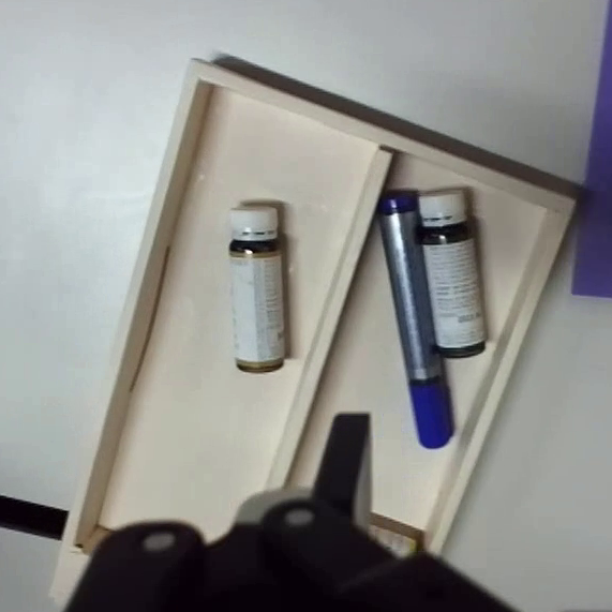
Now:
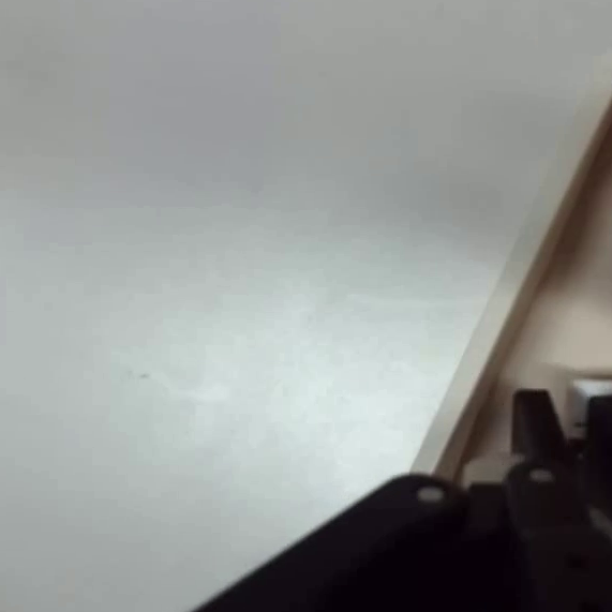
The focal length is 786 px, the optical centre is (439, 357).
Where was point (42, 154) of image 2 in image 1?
out of view
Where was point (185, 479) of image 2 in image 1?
[11, 304]
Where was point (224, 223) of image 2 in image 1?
out of view
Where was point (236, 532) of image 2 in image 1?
[48, 329]
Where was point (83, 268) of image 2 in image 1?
out of view
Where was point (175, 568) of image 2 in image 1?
[17, 353]
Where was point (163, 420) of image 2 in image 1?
out of view
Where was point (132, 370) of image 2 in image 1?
out of view
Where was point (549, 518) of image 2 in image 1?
on the gripper
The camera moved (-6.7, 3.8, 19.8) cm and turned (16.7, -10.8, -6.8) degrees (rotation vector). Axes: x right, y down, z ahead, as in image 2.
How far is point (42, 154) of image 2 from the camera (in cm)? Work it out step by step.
In image 1: out of view, so can't triangulate
Estimated depth: about 22.9 cm
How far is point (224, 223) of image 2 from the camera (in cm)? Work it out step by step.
In image 1: out of view, so can't triangulate
Estimated depth: about 21.9 cm
